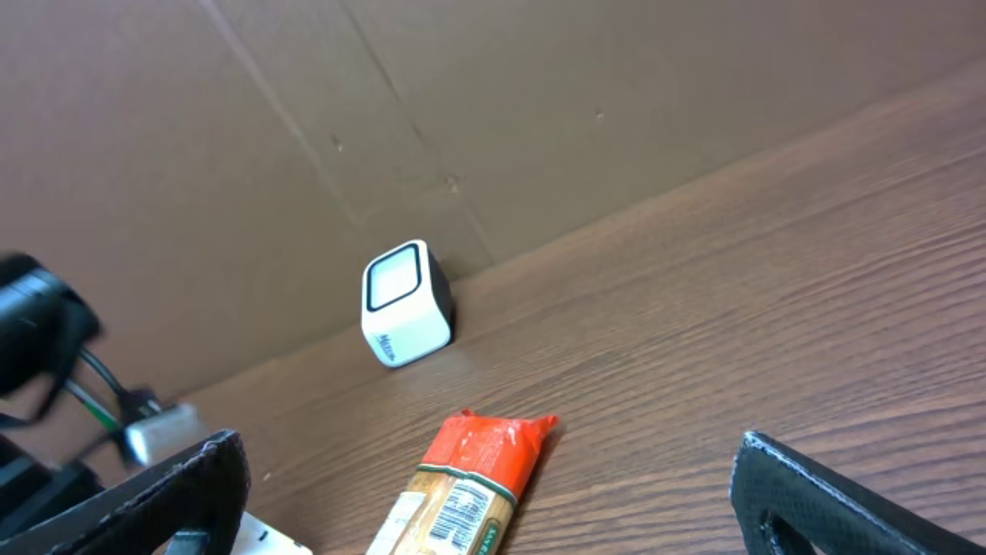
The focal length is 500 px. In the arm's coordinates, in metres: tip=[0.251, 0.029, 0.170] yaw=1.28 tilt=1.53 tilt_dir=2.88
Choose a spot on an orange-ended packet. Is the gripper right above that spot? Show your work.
Orange-ended packet: pixel (450, 515)
Where the gripper would land: below the image
Offset right in the image: about -0.107 m
Offset up in the image: about 0.126 m
Image right, in the arm's axes = (cos(yaw), sin(yaw)) = (cos(1.28), sin(1.28)) = (0.287, 0.958)
Image up, in the arm's axes = (-sin(yaw), cos(yaw)) = (-0.958, 0.287)
Move = offset right * image right + offset up * image up = -0.107 * (0.287, 0.958) + 0.126 * (-0.958, 0.287) = (-0.151, -0.066) m
Target = tip + move = (0.251, 0.029) + (-0.151, -0.066) = (0.100, -0.037) m
Distance to move = sqrt((-0.151)^2 + (-0.066)^2) = 0.165 m
Lined up (within 0.02 m)? 0.165 >= 0.02, so no
